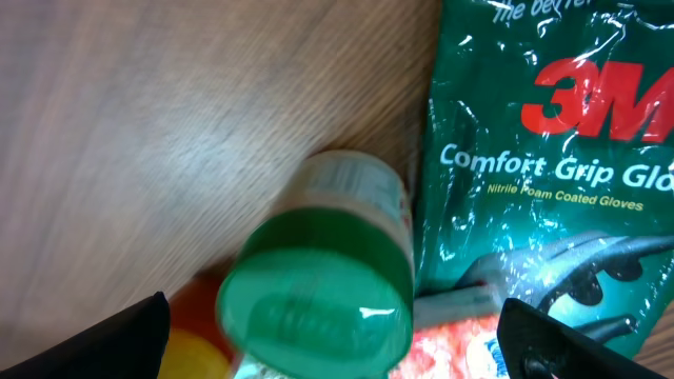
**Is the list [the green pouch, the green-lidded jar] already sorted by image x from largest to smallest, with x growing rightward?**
yes

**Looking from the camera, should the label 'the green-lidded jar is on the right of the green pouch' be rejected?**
yes

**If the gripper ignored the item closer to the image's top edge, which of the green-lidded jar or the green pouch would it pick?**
the green-lidded jar

